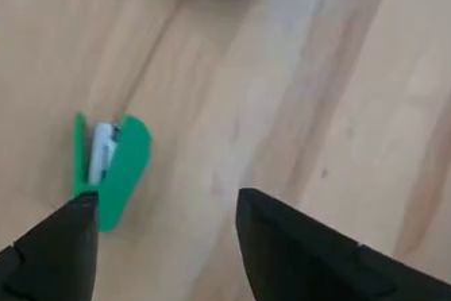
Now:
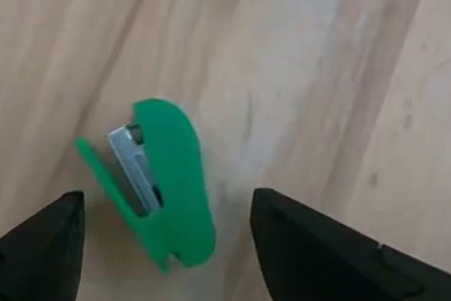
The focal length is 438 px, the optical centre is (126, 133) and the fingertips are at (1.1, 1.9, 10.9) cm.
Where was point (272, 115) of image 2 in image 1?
[252, 125]
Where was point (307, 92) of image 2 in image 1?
[278, 110]
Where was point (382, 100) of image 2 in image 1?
[332, 119]
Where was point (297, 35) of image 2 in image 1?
[273, 69]
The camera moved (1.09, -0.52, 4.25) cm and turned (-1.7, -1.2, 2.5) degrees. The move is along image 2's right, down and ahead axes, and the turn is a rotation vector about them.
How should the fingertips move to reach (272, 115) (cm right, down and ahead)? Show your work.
Match in image 1: (252, 125)
Lens distortion: small, but there's too little parallax to triangulate reliably
Depth ≈ 11.2 cm
Right of the camera = (x − centre x) × depth ÷ focal length = (272 − 126) × 11.2 ÷ 438 = 3.7 cm
Down from the camera = (y − centre y) × depth ÷ focal length = (115 − 133) × 11.2 ÷ 438 = -0.5 cm
From the fingertips = (right, down, depth) − fingertips = (3.7, -0.5, 11.2) − (1.1, 1.9, 10.9) = (2.6, -2.4, 0.3) cm
Is that point where the fingertips would close? no
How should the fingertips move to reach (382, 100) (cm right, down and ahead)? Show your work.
Match in image 1: (332, 119)
Lens distortion: small
Without the rotation = (332, 119) rotated by (1.7, 1.2, -2.5) degrees = (343, 96)
Parallax in x = 343 − 382 = -39 px
Pixels from centre = 343 − 126 = 217 px
Depth = (focal length × move right − pixels from centre × move ahead) ÷ parallax = (438 × 1.09 − 217 × 4.25) ÷ (-39) = (477.42 − 922.25) ÷ (-39) = -444.83 ÷ (-39) = 11.4 cm
Right of the camera = (x − centre x) × depth ÷ focal length = (382 − 126) × 11.4 ÷ 438 = 6.7 cm
Down from the camera = (y − centre y) × depth ÷ focal length = (100 − 133) × 11.4 ÷ 438 = -0.9 cm
From the fingertips = (right, down, depth) − fingertips = (6.7, -0.9, 11.4) − (1.1, 1.9, 10.9) = (5.6, -2.8, 0.5) cm
Is that point where the fingertips would close? no
